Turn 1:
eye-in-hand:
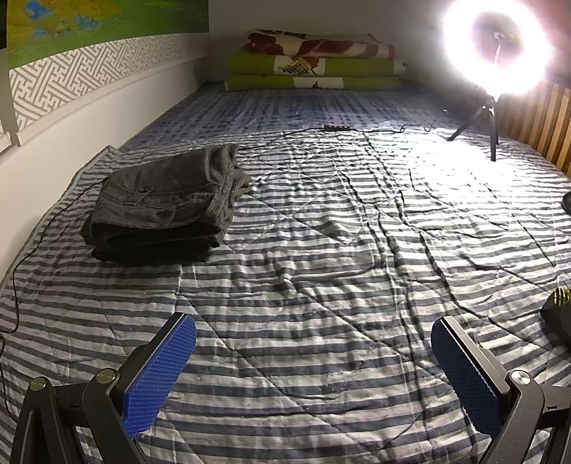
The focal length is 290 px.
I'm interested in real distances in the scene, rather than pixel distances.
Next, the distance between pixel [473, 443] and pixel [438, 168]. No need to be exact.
53 cm

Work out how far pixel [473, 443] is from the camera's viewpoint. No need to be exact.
17 cm

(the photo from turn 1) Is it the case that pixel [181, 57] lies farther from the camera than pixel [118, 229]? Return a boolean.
True

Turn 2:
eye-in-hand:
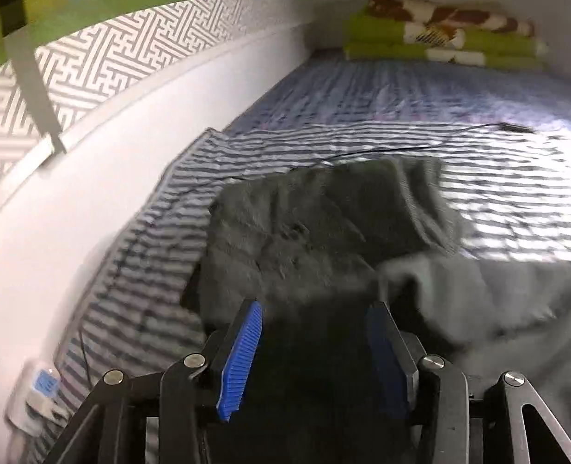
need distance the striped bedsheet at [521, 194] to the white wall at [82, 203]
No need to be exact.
67 cm

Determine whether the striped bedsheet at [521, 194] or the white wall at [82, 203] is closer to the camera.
The striped bedsheet

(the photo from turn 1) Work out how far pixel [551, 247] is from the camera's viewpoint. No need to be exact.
31 cm

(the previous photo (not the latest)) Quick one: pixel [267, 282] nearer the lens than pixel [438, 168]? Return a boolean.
True

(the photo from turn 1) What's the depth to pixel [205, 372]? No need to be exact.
28 cm

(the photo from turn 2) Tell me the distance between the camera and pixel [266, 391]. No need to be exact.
19 cm

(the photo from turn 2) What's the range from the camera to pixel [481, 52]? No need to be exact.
76 cm

